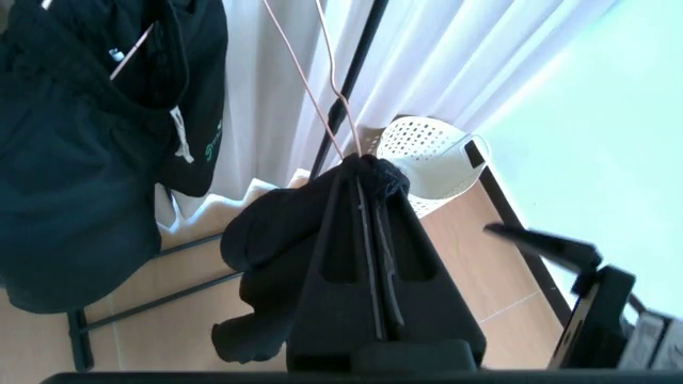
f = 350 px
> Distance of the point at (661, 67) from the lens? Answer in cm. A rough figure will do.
~104 centimetres
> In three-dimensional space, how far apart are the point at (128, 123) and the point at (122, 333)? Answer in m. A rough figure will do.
~1.02 metres
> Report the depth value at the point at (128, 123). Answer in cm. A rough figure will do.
~43 centimetres
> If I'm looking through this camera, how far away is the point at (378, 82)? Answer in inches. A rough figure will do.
~41 inches
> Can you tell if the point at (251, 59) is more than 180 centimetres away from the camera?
no
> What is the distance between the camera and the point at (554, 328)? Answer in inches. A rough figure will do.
~60 inches
